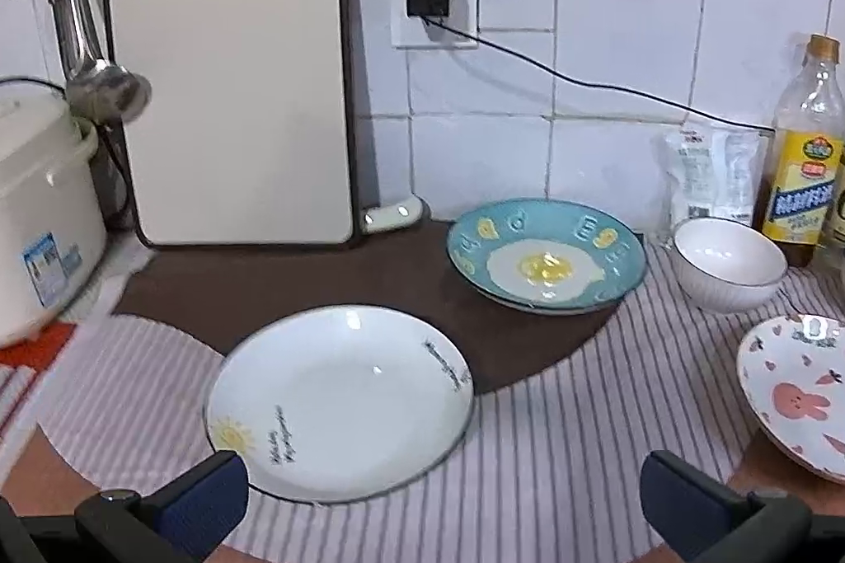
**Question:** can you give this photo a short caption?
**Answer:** dishes laid out on a kitchen counter

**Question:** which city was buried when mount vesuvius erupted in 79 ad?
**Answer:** pompeii

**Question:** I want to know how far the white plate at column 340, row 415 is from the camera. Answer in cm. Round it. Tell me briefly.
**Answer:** 48 centimeters or so.

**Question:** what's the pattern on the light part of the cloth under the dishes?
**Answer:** it has thin dark stripes on a pale background.

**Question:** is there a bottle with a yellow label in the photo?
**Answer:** yes, on the right

